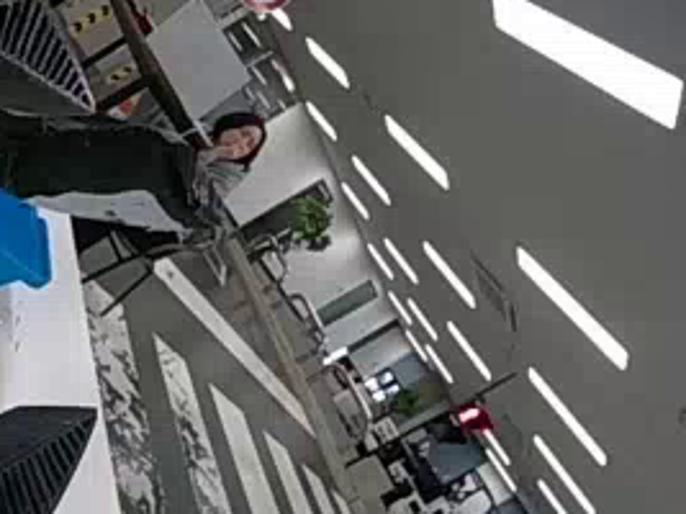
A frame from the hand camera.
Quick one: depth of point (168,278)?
roughly 4.34 metres
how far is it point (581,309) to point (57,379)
roughly 4.33 metres
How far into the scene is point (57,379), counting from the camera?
roughly 0.58 metres
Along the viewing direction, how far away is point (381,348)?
roughly 7.69 metres
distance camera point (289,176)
roughly 7.73 metres
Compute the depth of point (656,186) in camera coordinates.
roughly 2.92 metres
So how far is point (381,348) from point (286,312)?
roughly 1.38 metres
